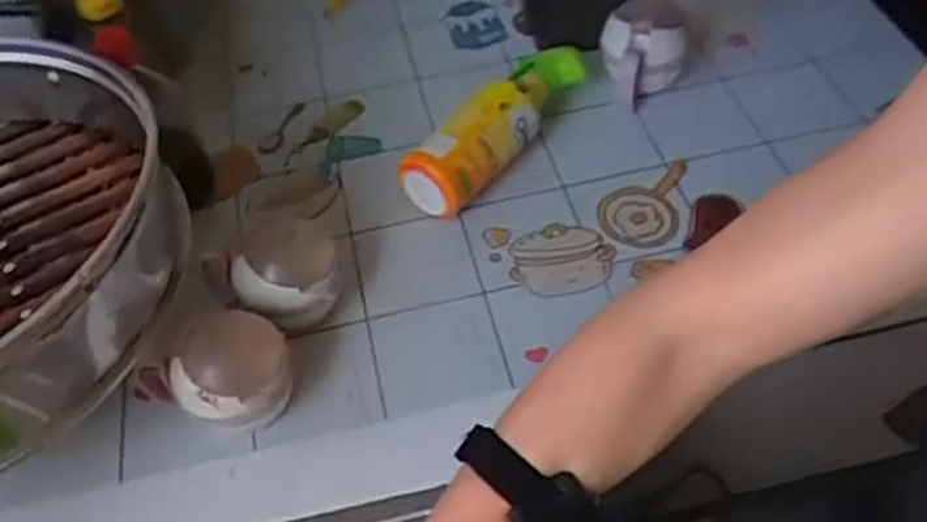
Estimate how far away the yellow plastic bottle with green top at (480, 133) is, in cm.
80.4
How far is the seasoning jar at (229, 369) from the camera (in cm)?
62.6
